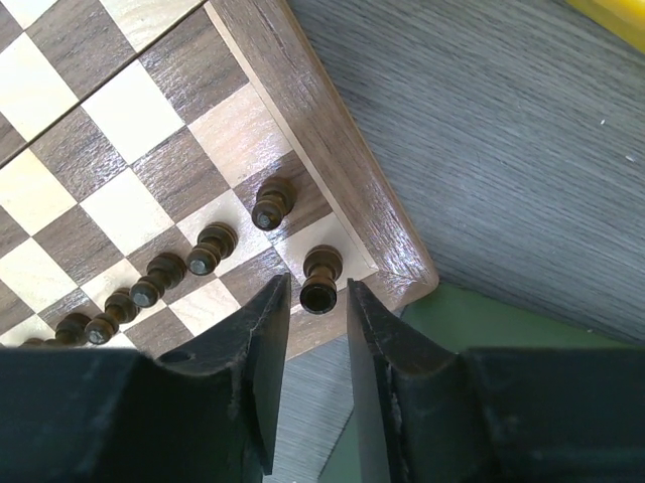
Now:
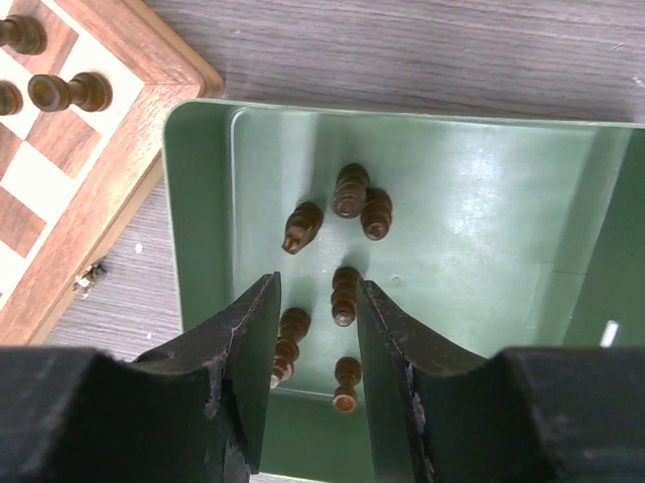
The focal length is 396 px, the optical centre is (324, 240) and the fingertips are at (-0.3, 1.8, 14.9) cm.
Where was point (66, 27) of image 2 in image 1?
[322, 201]
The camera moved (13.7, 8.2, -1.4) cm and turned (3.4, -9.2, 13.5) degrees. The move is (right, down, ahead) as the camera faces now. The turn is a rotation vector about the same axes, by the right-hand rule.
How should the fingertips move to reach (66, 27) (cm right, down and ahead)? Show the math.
In image 1: (322, 201)
Lens distortion: small
With the camera's turn undone = (322, 201) rotated by (-3.4, 9.2, -13.5) degrees = (379, 218)
Shift in x = 379 - 66 = 313 px
Pixels from centre = 379 - 324 = 55 px
Depth = (focal length · move right - pixels from centre · move ahead) / shift = (396 · 13.7 - 55 · (-1.4)) / 313 = (5425.2 - (-77)) / 313 = 5502.2 / 313 = 17.6 cm
Right of the camera ≈ -11.6 cm
Down from the camera ≈ -9.6 cm
From the fingertips = (right, down, depth) - fingertips = (-11.6, -9.6, 17.6) - (-0.3, 1.8, 14.9) = (-11.3, -11.4, 2.7) cm
Between the fingers? no
